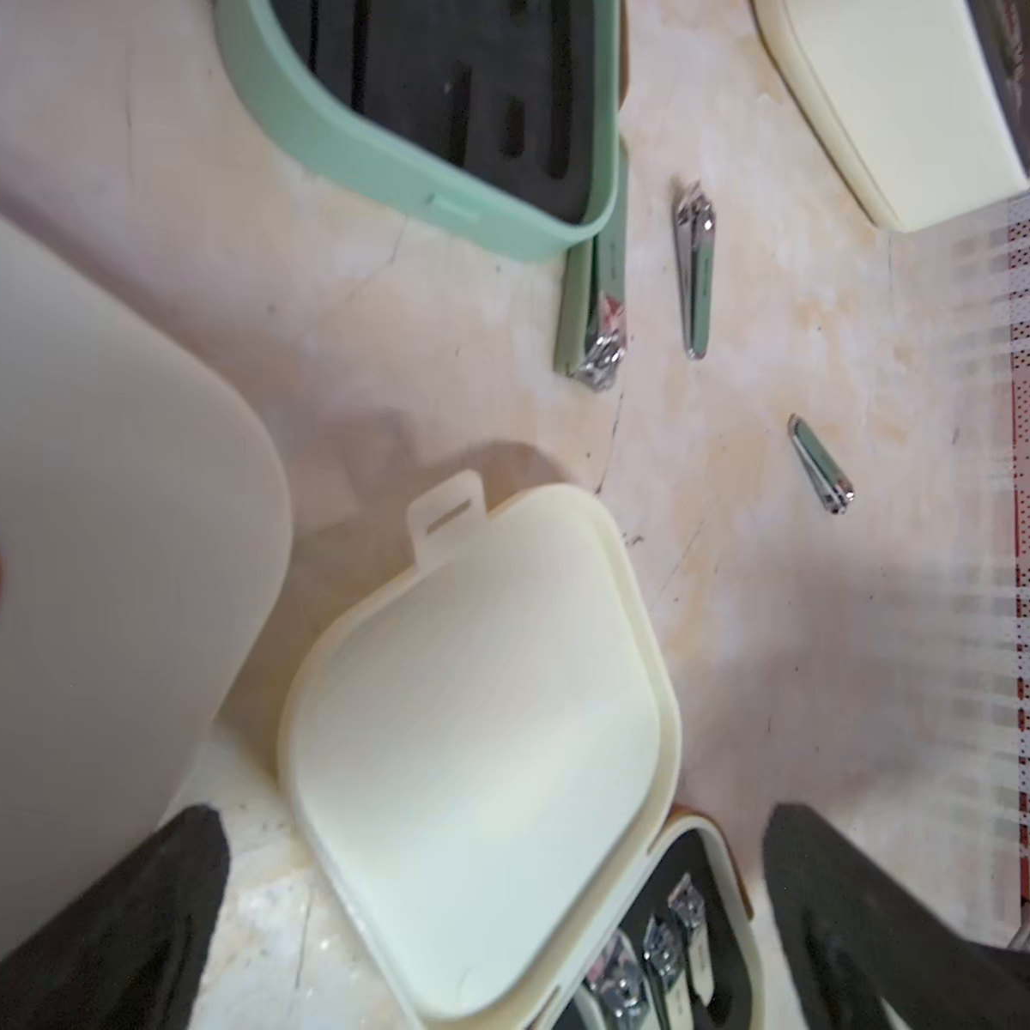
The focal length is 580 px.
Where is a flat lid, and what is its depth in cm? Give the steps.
Location: (479, 713)
Opposite edges: (358, 934), (628, 561)
Size in the image = sqrt((628 - 358)**2 + (934 - 561)**2) = 460 px
Physical size ~ 11.8 cm
Distance = focal length * physical size / size in the image = 580 * 11.8 / 460 = 14.9 cm
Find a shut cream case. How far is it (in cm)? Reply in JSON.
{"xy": [921, 121], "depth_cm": 27.3}
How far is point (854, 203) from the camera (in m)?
0.332
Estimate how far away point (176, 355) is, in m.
0.087
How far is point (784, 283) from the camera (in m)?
0.273
